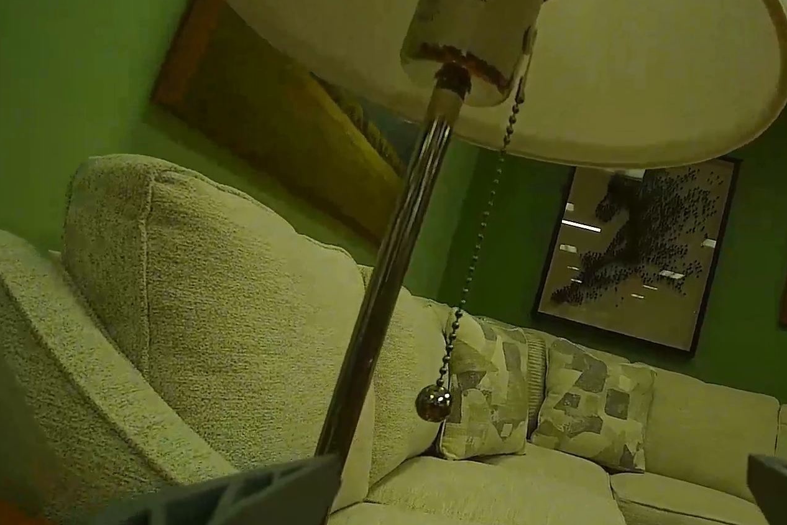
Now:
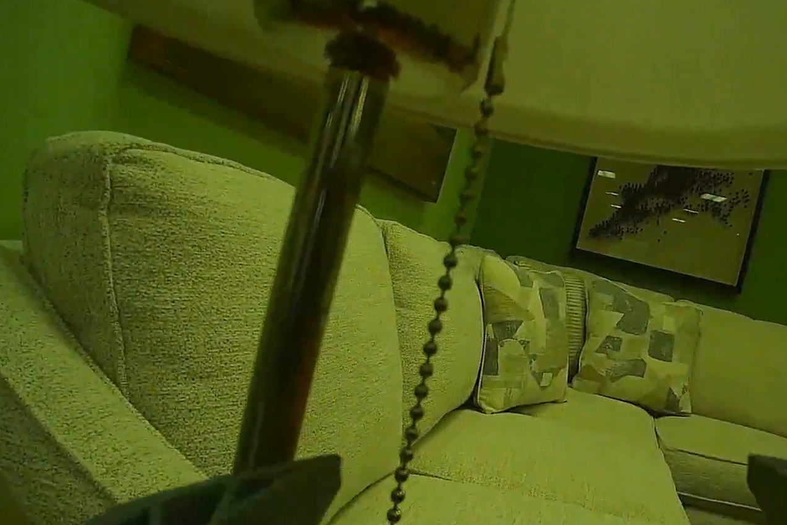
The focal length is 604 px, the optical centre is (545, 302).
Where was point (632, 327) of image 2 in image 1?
[590, 385]
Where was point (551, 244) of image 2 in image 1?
[514, 307]
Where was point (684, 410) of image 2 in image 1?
[637, 467]
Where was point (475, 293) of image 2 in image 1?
[442, 344]
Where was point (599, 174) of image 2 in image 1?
[560, 248]
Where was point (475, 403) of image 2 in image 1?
[437, 450]
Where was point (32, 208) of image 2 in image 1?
[75, 215]
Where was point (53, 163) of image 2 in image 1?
[99, 177]
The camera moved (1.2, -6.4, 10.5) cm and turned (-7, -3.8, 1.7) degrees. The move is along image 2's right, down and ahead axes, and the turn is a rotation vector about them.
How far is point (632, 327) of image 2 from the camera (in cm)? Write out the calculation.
In image 1: (590, 385)
Lens distortion: small
Corrected for the turn = (590, 385) rotated by (7, 3.8, -1.7) degrees = (631, 309)
Shift in y = 309 - 327 = -18 px
Pixels from centre = 309 - 302 = 7 px
Depth = (focal length * move down - pixels from centre * move ahead) / shift = (604 * (-6.4) - 7 * 10.5) / (-18) = (-3865.6 - 73.5) / (-18) = -3939.1 / (-18) = 218.8 cm
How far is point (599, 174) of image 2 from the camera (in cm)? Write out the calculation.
In image 1: (560, 248)
Lens distortion: small
Corrected for the turn = (560, 248) rotated by (7, 3.8, -1.7) degrees = (598, 171)
Shift in y = 171 - 174 = -3 px, too small to triangulate
Estimated depth ~ 270.4 cm
